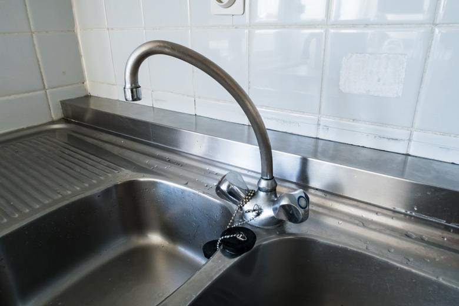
To fit around the square wall tile at pixel column 373, row 73, the fingers should spread 7.0 in.
The distance separating the sink plug chain at pixel column 233, row 216 and the square wall tile at pixel column 373, row 73 is roughly 12.6 in.
